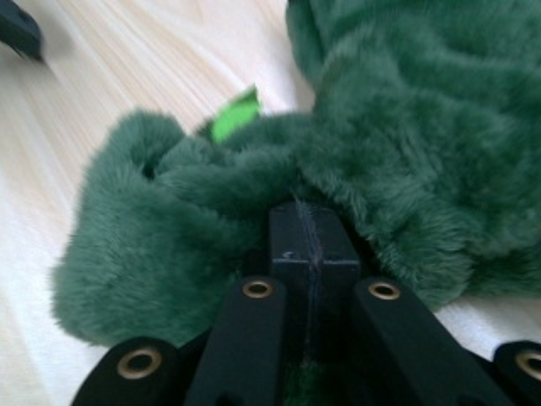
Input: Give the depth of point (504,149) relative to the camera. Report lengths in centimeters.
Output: 9.3 centimeters
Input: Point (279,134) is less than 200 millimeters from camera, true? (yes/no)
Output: yes
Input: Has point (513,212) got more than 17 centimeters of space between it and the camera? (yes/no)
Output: no
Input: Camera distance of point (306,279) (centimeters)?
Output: 7.5 centimeters
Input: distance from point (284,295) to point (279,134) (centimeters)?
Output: 5.5 centimeters
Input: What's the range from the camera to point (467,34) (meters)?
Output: 0.114 meters
